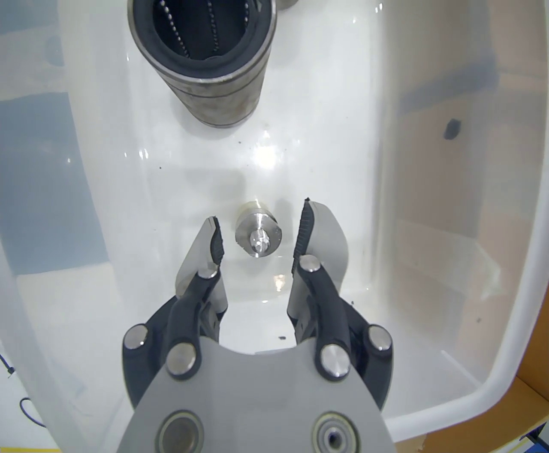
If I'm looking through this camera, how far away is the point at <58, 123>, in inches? The point at <58, 123> sits about 5.0 in away.
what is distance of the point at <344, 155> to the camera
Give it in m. Approximately 0.149 m.
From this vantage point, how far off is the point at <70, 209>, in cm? Somewhere near 14.1 cm.
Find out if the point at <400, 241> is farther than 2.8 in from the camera Yes.
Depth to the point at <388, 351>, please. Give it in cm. The depth is 6.3 cm.
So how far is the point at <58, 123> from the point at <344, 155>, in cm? Somewhere around 19.6 cm.
